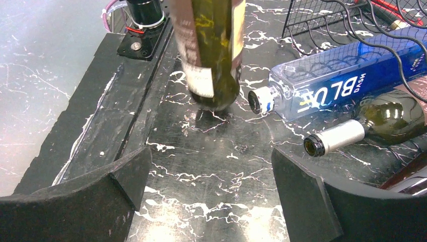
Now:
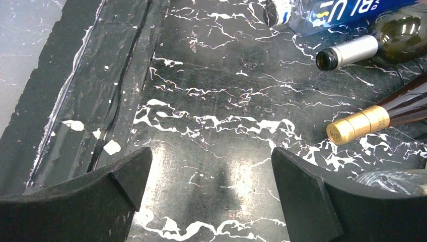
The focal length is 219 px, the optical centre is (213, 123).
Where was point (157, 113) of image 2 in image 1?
[146, 201]
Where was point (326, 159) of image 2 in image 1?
out of view
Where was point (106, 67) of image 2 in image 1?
[101, 153]
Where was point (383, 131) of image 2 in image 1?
hidden
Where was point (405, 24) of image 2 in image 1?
[388, 109]
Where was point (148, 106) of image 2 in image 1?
hidden
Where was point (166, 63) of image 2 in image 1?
[158, 148]
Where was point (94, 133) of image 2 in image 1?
hidden
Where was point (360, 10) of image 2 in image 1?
[343, 94]
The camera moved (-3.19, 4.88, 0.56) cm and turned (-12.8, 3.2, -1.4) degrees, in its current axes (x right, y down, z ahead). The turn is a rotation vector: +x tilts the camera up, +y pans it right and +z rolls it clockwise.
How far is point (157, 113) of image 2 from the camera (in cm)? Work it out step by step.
Same point in image 1: (146, 201)
Lens distortion: small
Without the rotation = (146, 201) rotated by (12.8, -3.2, 1.4) degrees = (135, 148)
Parallax in y = 148 - 113 = 35 px
Pixels from centre = 148 - 123 = 25 px
Depth = (focal length · move down - pixels from centre · move ahead) / parallax = (219 · 4.88 - 25 · 0.56) / 35 = (1068.72 - 14) / 35 = 1054.72 / 35 = 30.1 cm
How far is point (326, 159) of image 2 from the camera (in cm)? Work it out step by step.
Same point in image 1: out of view, so can't triangulate
Depth by eye ≈ 29.0 cm
